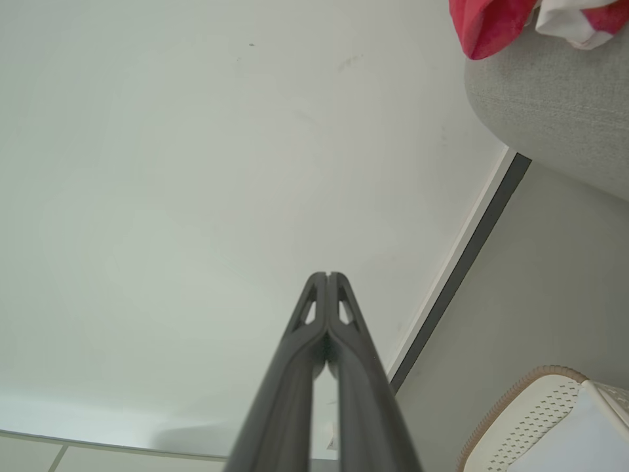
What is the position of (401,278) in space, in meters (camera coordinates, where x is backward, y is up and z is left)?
(-0.774, -0.106, -0.214)

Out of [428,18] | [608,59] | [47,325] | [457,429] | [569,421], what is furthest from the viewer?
[47,325]

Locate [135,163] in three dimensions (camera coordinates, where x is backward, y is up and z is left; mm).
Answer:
(-636, 137, 341)

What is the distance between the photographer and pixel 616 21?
0.165m

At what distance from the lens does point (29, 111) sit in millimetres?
587

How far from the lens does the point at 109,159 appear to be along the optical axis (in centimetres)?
63.0

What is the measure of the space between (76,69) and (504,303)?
2.969ft

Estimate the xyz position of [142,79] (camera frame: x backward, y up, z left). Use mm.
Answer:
(-574, 266, 293)

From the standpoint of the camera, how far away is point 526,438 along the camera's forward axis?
43.4 cm

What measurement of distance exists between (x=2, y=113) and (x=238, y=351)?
2.281 ft

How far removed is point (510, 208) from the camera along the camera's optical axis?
2.254ft

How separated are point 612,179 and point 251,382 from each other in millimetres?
940

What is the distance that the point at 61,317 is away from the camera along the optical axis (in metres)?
0.792

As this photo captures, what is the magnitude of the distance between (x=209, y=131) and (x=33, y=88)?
0.984 feet

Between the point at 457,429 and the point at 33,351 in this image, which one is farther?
the point at 33,351

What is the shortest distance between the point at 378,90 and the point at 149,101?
404 mm

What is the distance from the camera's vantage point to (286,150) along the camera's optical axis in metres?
0.633

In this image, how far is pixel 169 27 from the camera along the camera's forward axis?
541mm

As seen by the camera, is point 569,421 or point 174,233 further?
point 174,233

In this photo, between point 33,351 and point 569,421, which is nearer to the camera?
point 569,421

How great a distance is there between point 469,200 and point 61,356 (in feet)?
3.637

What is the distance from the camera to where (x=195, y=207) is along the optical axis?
680mm

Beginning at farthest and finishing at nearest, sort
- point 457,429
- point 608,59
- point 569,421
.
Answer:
point 457,429, point 569,421, point 608,59
